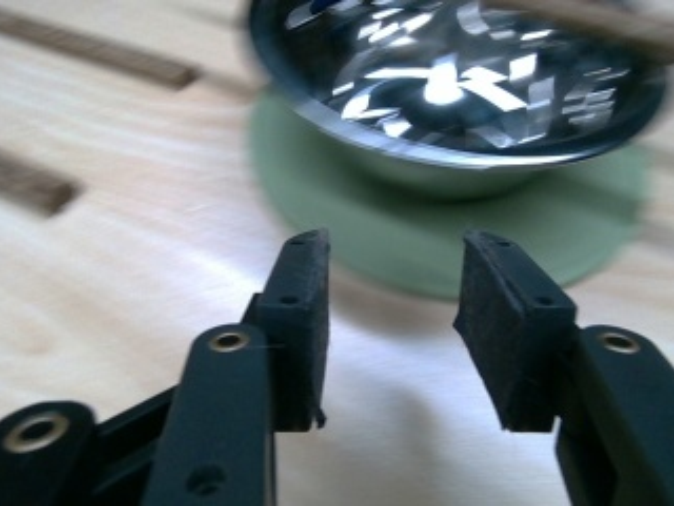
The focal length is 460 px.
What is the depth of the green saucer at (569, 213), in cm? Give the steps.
Physical span ≈ 13.5 cm
Opposite edges: (259, 181), (633, 235)
Apparent span = √((633 − 259)² + (235 − 181)²) = 378 px
Depth = focal length × physical span ÷ apparent span = 460 × 13.5 ÷ 378 = 16.4 cm
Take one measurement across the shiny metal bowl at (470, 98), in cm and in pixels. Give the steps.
Physical span ≈ 10.4 cm
Opposite edges: (287, 99), (662, 99)
Apparent span = 662 − 287 = 375 px
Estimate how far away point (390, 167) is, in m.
0.14
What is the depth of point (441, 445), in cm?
12.1
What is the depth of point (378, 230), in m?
0.16
